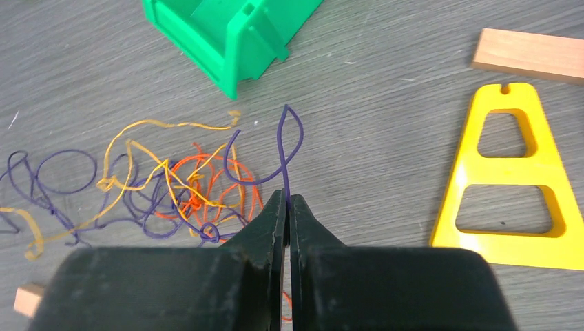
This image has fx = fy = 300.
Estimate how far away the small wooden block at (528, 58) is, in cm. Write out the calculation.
True size ≈ 2.8 cm
Edges: (527, 75), (532, 33)
Size in the image = √((532 − 527)² + (75 − 33)²) = 42 px
Depth = focal length × true size / size in the image = 300 × 2.8 / 42 = 20.0 cm
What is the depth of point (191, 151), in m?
0.28
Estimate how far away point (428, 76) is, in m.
0.23
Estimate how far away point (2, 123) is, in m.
0.35
